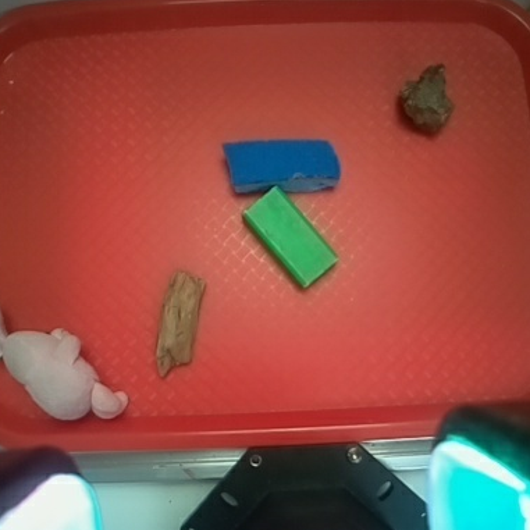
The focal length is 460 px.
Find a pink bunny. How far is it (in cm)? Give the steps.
Pixel: (45, 362)
Opposite edges: (26, 389), (67, 333)
Size in the image = √((67 − 26)² + (389 − 333)²) = 69 px
Real size ≈ 3.9 cm
Depth = focal length × real size / size in the image = 460 × 3.9 / 69 = 26.0 cm
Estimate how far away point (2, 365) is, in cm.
28.7
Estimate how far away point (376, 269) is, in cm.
29.6
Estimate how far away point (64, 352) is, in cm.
25.8
